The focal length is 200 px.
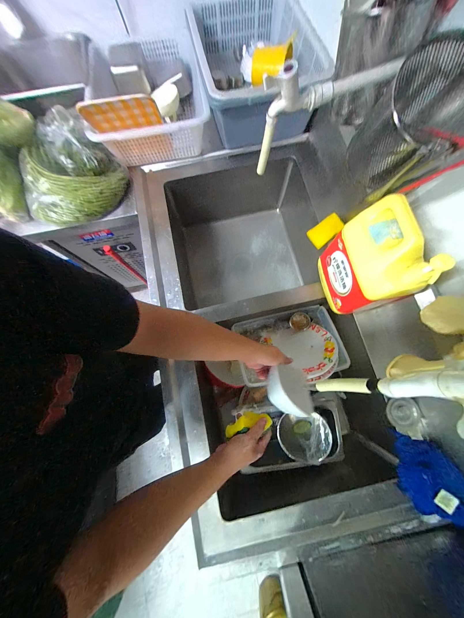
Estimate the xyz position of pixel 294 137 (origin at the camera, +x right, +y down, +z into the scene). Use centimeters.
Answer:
(23.8, -65.2, 76.0)

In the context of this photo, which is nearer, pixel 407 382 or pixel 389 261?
pixel 407 382

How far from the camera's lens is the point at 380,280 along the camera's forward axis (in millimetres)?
416

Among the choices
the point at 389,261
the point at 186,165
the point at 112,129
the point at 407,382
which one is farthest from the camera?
the point at 186,165

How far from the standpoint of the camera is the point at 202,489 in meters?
0.37

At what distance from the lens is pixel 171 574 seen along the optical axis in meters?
1.13

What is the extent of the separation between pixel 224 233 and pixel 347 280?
2.130 ft

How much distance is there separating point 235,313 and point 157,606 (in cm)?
174.4

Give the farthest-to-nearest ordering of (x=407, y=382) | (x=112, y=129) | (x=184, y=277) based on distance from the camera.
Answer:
(x=184, y=277) → (x=112, y=129) → (x=407, y=382)

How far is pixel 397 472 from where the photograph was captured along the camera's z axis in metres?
0.52

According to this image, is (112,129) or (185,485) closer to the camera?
(185,485)

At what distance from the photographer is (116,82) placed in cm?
72.1

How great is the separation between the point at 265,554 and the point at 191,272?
96.9 cm

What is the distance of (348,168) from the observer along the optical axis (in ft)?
1.57

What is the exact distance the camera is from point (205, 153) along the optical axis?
74.0cm

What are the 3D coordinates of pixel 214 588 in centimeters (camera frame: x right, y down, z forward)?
(-9.7, 153.8, 110.0)

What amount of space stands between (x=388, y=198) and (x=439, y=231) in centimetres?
16.7

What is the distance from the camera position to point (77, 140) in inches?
23.69

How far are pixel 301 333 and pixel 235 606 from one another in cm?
152.7

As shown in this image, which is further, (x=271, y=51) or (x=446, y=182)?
(x=271, y=51)

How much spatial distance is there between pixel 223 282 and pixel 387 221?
2.349ft

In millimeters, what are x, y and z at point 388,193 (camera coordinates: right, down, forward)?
(308, -229, 395)

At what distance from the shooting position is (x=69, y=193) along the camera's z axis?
0.63 metres
